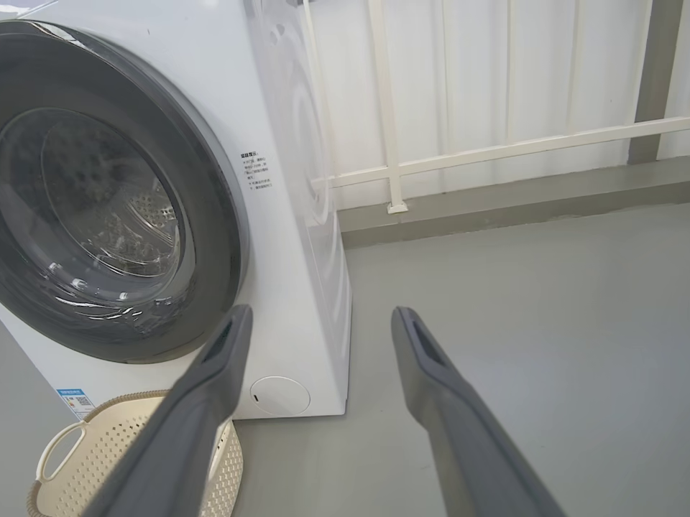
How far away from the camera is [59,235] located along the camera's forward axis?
1.741 ft

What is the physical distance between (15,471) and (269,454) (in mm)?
542

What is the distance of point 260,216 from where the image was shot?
454 mm

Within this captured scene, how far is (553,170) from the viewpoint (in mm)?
1346

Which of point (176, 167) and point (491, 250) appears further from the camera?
point (491, 250)

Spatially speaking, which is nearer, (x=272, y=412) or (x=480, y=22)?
(x=272, y=412)

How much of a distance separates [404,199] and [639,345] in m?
0.87

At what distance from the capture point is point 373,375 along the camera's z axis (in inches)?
28.42

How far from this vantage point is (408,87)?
1.17 m

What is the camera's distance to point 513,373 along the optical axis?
67.5 cm

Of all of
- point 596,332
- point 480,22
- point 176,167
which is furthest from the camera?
point 480,22

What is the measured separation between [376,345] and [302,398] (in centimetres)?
25.1

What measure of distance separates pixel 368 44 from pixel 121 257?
96.7 centimetres

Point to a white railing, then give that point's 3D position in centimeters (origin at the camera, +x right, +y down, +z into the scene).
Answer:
(498, 144), at (52.8, -39.3, 126.4)

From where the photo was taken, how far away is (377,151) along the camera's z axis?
1.25 metres

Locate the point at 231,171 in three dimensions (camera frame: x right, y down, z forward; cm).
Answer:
(-13.8, -10.5, 41.8)

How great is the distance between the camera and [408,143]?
4.110 ft

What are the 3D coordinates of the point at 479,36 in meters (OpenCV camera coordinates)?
(0.412, -0.683, 1.109)
